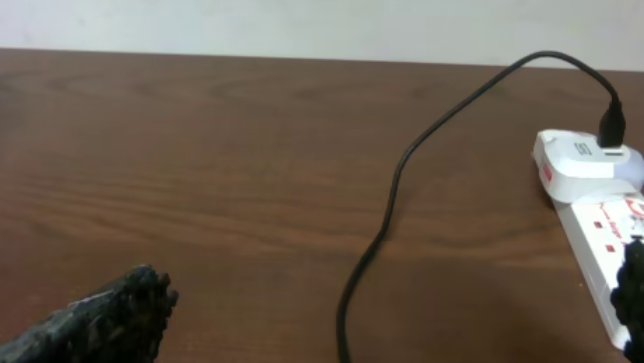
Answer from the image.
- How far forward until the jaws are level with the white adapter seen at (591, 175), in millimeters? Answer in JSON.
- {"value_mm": 209}
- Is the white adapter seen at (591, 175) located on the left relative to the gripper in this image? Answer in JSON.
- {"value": false}
